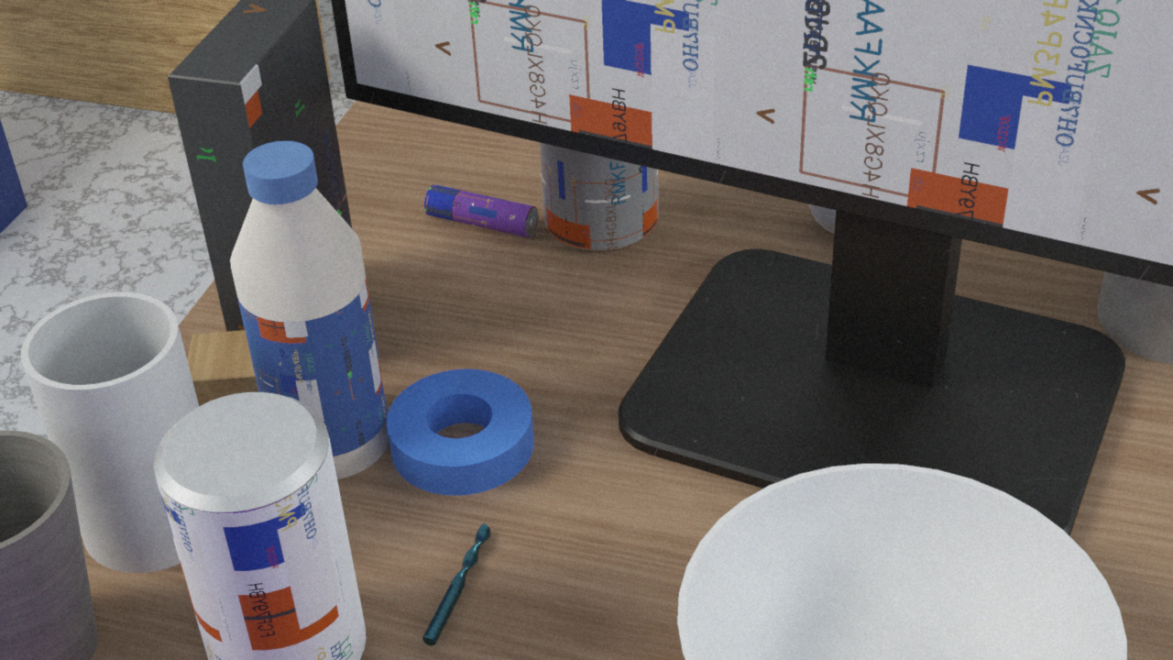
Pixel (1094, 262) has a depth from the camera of 69 centimetres.
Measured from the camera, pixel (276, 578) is 60 centimetres away.
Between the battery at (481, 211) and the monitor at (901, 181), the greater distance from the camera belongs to the battery.
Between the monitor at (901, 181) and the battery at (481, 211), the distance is 28 centimetres.
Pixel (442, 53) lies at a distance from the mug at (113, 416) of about 24 centimetres.
